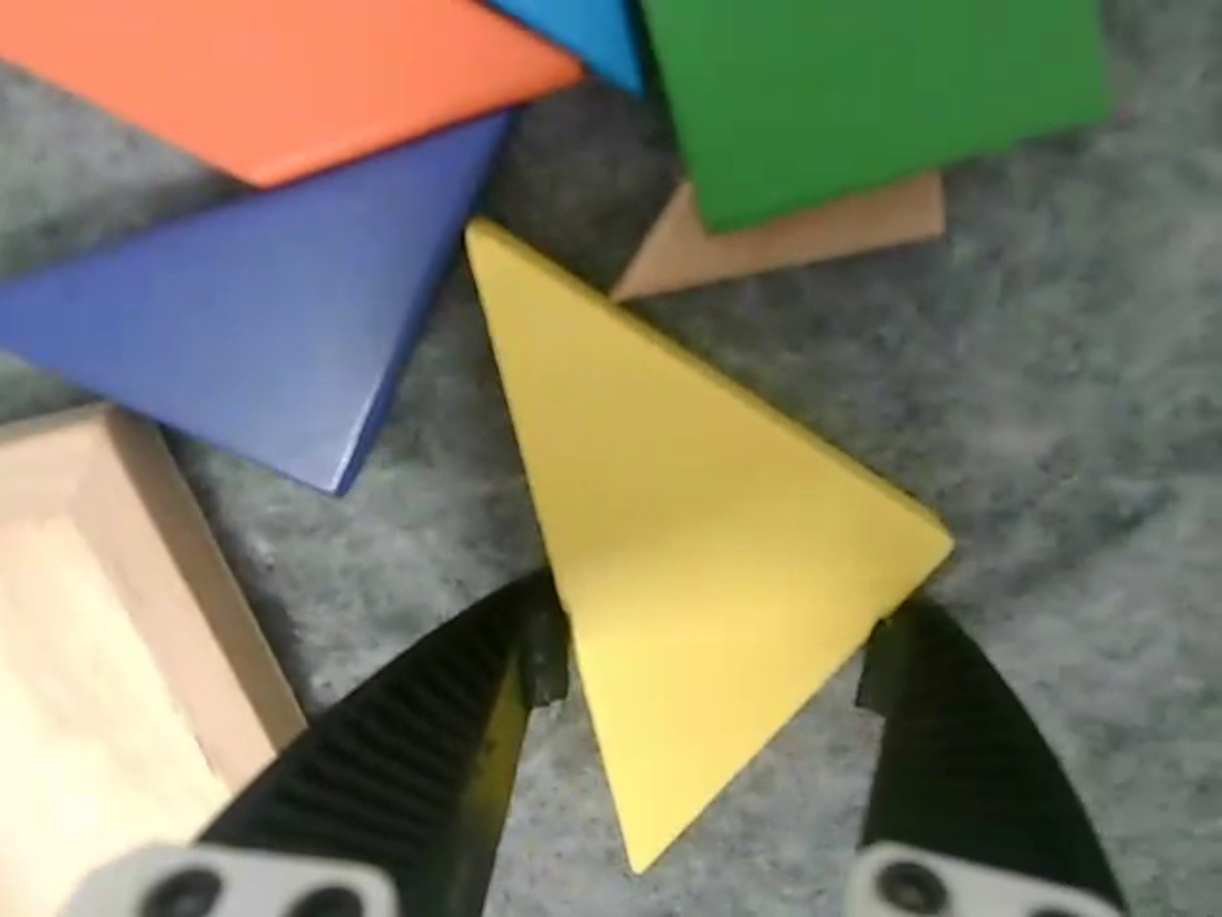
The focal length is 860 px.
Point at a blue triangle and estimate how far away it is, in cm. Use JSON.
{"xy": [256, 323], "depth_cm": 9.3}
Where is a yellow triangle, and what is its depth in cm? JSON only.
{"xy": [728, 553], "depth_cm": 10.7}
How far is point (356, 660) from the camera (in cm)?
12.3
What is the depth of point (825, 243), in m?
0.088
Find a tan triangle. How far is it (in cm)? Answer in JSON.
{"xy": [680, 256], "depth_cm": 8.9}
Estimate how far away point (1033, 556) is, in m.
0.113
